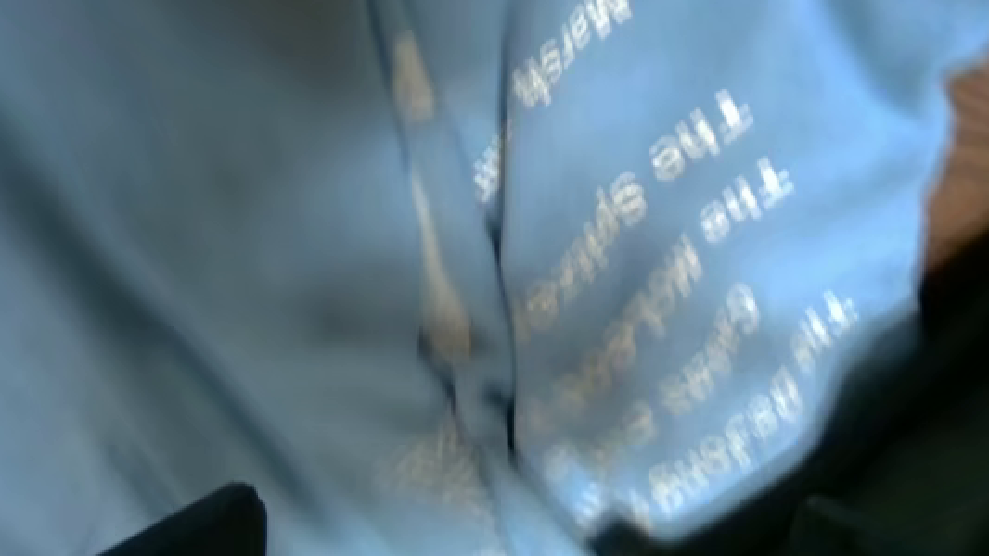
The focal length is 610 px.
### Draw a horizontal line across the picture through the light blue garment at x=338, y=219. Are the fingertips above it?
no

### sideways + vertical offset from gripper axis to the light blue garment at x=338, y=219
41 mm left, 32 mm up

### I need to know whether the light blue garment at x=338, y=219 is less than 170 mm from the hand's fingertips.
yes

